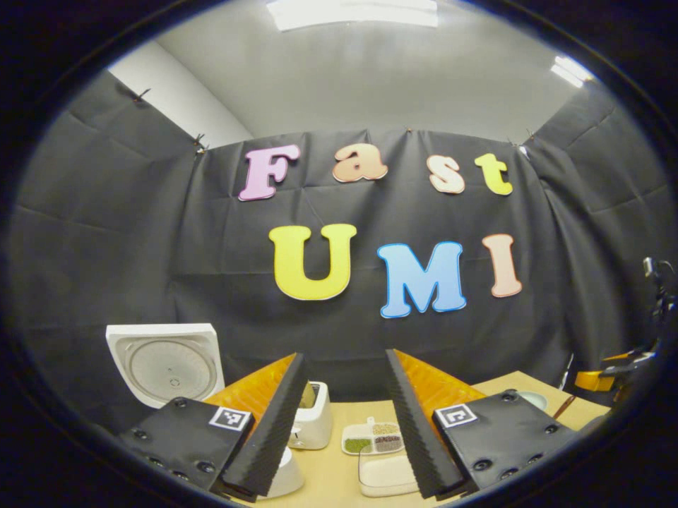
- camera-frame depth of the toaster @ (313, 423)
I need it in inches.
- 15.3in
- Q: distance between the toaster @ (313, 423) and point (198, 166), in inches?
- 57.9in
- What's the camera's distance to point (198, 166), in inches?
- 41.8in
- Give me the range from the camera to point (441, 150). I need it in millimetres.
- 951mm
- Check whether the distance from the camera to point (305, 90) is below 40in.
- No
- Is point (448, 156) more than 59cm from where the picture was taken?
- Yes
